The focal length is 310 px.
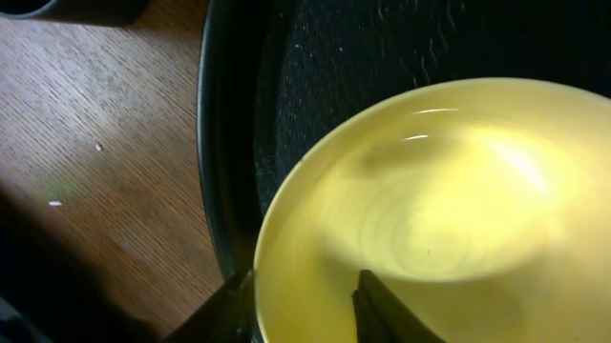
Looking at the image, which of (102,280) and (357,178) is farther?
(102,280)

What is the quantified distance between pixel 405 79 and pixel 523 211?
64 millimetres

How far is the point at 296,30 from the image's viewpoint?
0.406ft

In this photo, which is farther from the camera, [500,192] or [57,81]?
[57,81]

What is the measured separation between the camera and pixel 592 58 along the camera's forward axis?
10.9 centimetres

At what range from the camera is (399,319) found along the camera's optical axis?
0.206 feet

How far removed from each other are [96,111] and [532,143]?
0.183 meters

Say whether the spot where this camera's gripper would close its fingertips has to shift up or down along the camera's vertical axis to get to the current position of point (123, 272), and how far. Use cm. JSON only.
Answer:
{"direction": "down", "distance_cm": 2.0}

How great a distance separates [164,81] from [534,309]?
0.175 meters

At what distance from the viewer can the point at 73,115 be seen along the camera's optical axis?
15.4 cm

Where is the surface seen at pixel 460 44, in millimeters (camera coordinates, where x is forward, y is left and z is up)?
(115, -59, 47)

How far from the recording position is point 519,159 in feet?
0.328

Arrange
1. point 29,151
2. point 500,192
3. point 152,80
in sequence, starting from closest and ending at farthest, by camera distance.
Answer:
point 500,192 → point 152,80 → point 29,151

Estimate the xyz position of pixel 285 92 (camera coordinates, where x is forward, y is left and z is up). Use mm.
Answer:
(129, 7, 32)

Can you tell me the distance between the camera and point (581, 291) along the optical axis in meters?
0.101

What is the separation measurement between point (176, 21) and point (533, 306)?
0.182 meters

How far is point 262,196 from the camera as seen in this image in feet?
0.455

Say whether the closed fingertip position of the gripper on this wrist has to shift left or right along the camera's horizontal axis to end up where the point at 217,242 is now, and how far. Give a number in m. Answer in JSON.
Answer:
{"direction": "left", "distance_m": 0.035}

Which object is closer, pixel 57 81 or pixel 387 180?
pixel 387 180

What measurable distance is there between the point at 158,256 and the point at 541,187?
171 millimetres

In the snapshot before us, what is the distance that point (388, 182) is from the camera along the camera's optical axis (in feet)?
0.371

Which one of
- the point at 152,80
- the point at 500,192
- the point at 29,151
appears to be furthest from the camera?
the point at 29,151

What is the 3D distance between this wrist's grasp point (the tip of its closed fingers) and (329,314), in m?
0.029

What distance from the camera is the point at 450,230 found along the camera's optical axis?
0.384ft

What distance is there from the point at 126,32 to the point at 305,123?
94mm

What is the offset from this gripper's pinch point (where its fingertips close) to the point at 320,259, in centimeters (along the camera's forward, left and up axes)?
(2.1, -0.7, 0.1)

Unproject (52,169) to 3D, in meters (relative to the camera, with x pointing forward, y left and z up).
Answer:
(0.163, 0.133, 0.001)
